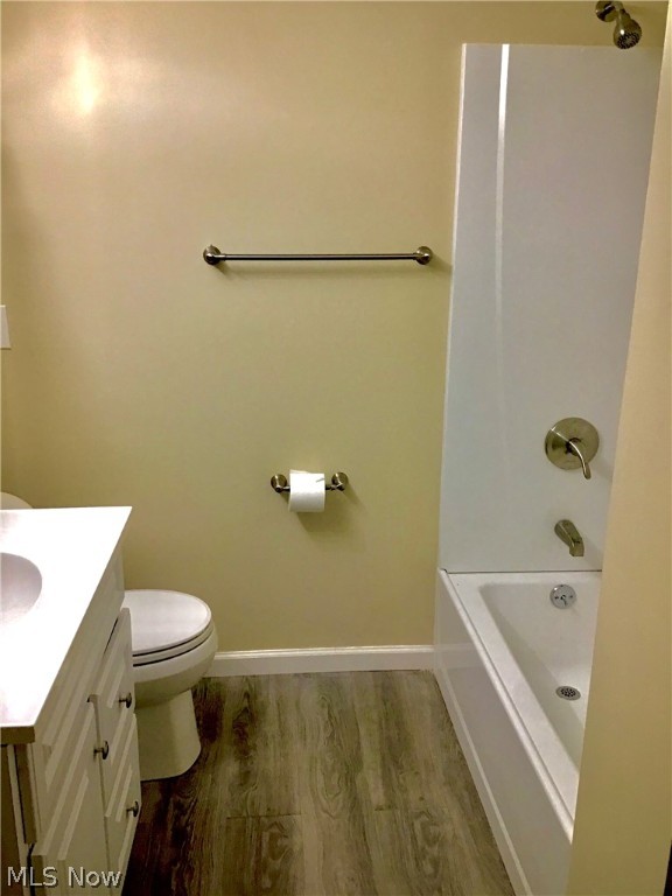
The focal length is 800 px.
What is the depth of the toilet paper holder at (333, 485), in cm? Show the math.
Edges: (270, 484), (348, 482)
True size ≈ 23.8 cm
Size in the image = √((348 − 270)² + (484 − 482)²) = 78 px
Depth = focal length × true size ÷ size in the image = 800 × 23.8 ÷ 78 = 244.1 cm
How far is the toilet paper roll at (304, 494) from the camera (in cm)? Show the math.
Edges: (306, 471), (306, 512)
True size ≈ 12.6 cm
Size in the image = 512 − 471 = 41 px
Depth = focal length × true size ÷ size in the image = 800 × 12.6 ÷ 41 = 245.9 cm
